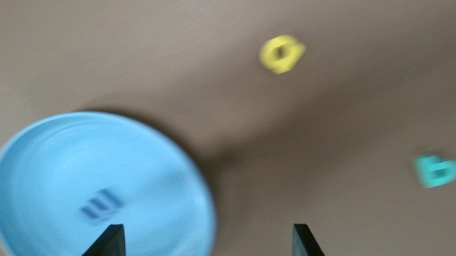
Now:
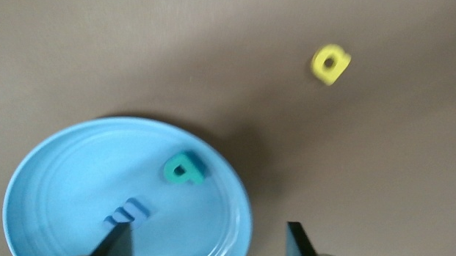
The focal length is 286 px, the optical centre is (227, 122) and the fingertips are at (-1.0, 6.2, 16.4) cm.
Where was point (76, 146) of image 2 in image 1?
[50, 139]
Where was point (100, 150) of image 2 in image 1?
[72, 144]
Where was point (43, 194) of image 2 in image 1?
[25, 186]
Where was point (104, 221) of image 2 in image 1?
[79, 210]
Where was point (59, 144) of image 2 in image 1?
[35, 136]
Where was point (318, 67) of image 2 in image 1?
[268, 58]
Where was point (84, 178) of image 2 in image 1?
[59, 170]
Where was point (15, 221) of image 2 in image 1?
[3, 212]
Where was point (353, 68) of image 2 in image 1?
[309, 57]
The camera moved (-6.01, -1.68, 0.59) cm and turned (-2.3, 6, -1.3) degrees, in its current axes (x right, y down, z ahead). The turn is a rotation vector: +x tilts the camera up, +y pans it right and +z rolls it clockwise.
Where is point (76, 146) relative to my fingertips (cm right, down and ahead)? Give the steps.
In image 1: (50, 139)
Lens distortion: small
Without the rotation = (50, 139) rotated by (2.3, -6, 1.3) degrees = (6, 124)
Disparity in x = 6 − 76 = -70 px
Pixels from centre = 6 − 227 = -221 px
Depth = (focal length × move right − pixels from centre × move ahead) ÷ disparity = (286 × (-6.01) − (-221) × 0.59) ÷ (-70) = (-1718.86 − (-130.39)) ÷ (-70) = -1588.47 ÷ (-70) = 22.7 cm
Right of the camera ≈ -12.2 cm
Down from the camera ≈ 1.9 cm
Offset = (right, down, depth) − fingertips = (-12.2, 1.9, 22.7) − (-1.0, 6.2, 16.4) = (-11.2, -4.3, 6.3) cm
Between the fingers? no
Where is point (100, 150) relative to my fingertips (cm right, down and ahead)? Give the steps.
In image 1: (72, 144)
Lens distortion: small
Without the rotation = (72, 144) rotated by (2.3, -6, 1.3) degrees = (31, 129)
Disparity in x = 31 − 100 = -69 px
Pixels from centre = 31 − 227 = -196 px
Depth = (focal length × move right − pixels from centre × move ahead) ÷ disparity = (286 × (-6.01) − (-196) × 0.59) ÷ (-69) = (-1718.86 − (-115.64)) ÷ (-69) = -1603.22 ÷ (-69) = 23.2 cm
Right of the camera = (x − centre x) × depth ÷ focal length = (100 − 227) × 23.2 ÷ 286 = -10.3 cm
Down from the camera = (y − centre y) × depth ÷ focal length = (150 − 122) × 23.2 ÷ 286 = 2.3 cm
Offset = (right, down, depth) − fingertips = (-10.3, 2.3, 23.2) − (-1.0, 6.2, 16.4) = (-9.3, -3.9, 6.8) cm
Between the fingers? no
